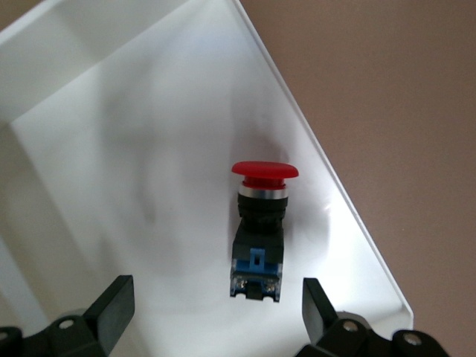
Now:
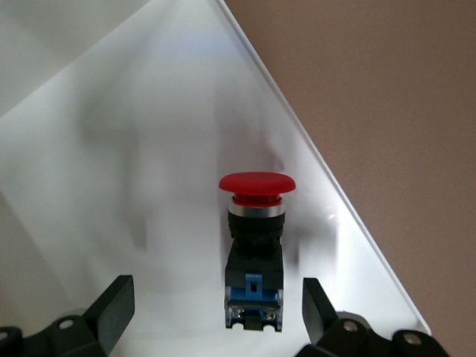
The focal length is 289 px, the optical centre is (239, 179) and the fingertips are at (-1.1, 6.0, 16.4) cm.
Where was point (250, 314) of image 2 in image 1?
[252, 285]
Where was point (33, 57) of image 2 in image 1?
[67, 57]
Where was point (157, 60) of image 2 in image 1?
[178, 60]
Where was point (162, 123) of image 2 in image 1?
[180, 116]
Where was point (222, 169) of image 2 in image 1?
[234, 158]
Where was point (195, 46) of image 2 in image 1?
[214, 48]
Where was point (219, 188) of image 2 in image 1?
[230, 174]
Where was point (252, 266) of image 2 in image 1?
[256, 241]
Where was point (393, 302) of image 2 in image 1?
[381, 287]
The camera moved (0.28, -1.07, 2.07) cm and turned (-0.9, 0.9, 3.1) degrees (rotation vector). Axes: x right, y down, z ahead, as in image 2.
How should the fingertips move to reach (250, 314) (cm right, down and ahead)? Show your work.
In image 1: (252, 285)
Lens distortion: small
Without the rotation = (252, 285) rotated by (0.9, -0.9, -3.1) degrees = (253, 279)
Parallax in y = 279 − 314 = -35 px
Pixels from centre = 279 − 179 = 100 px
Depth = (focal length × move down − pixels from centre × move ahead) / parallax = (289 × (-1.07) − 100 × 2.07) / (-35) = (-309.23 − 207) / (-35) = -516.23 / (-35) = 14.7 cm
Right of the camera = (x − centre x) × depth / focal length = (250 − 239) × 14.7 / 289 = 0.6 cm
Down from the camera = (y − centre y) × depth / focal length = (314 − 179) × 14.7 / 289 = 6.9 cm
From the fingertips = (right, down, depth) − fingertips = (0.6, 6.9, 14.7) − (-1.1, 6.0, 16.4) = (1.7, 0.9, -1.7) cm
Between the fingers? yes
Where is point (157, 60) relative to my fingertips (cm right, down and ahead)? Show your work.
In image 1: (178, 60)
Lens distortion: small, but the parallax is too slight for a reliable depth
Estimated depth ≈ 17.2 cm
Right of the camera ≈ -5.0 cm
Down from the camera ≈ -7.2 cm
From the fingertips = (right, down, depth) − fingertips = (-5.0, -7.2, 17.2) − (-1.1, 6.0, 16.4) = (-3.9, -13.2, 0.8) cm
Between the fingers? no
